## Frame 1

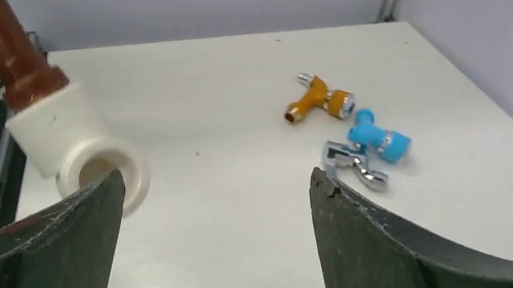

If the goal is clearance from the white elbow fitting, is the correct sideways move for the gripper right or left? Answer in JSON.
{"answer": "right"}

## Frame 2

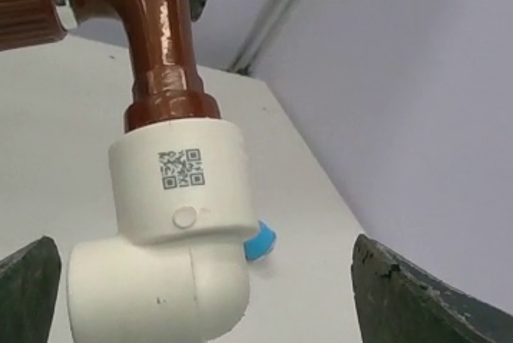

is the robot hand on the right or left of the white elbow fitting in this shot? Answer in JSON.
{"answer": "right"}

